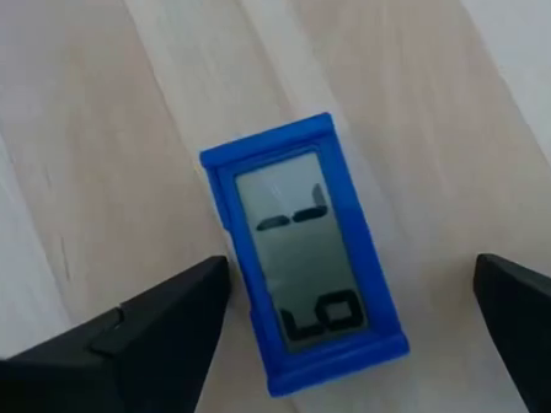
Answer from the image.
Relative to the camera, the spot at pixel (299, 12) sits at a depth of 11.2 centimeters.
Between the spot at pixel (299, 12) and the spot at pixel (210, 330), the distance is 8.8 centimeters.
When the spot at pixel (68, 138) and the spot at pixel (507, 291) are compared by camera distance, the farther is the spot at pixel (68, 138).
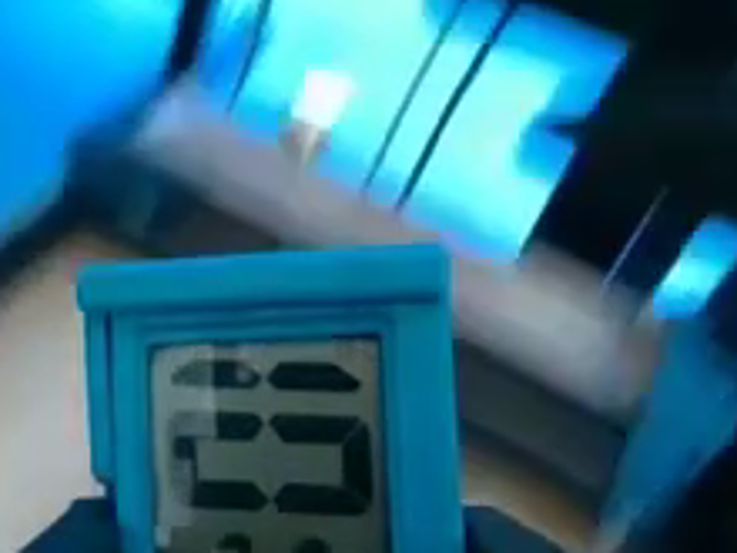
Relative to the camera, the spot at pixel (557, 537) sits at a depth of 52.6 centimeters.
Between the spot at pixel (185, 139) and the spot at pixel (557, 537), the distance is 31.3 centimeters.
When the spot at pixel (219, 75) and the spot at pixel (634, 152) are compared by camera distance, the farther is the spot at pixel (219, 75).
